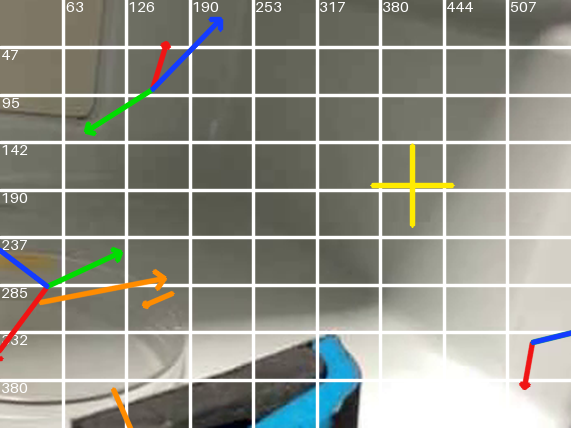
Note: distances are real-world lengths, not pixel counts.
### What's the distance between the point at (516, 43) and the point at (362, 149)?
8.8cm.

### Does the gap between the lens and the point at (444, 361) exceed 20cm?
Yes.

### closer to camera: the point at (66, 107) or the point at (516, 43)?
The point at (516, 43).

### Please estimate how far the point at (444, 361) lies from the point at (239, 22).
22.7cm.

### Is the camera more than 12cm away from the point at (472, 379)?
Yes.

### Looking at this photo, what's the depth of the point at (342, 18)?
34.9cm.

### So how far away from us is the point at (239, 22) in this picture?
41.9cm.

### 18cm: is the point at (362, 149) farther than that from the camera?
Yes.

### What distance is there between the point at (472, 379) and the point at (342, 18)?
17.3cm.

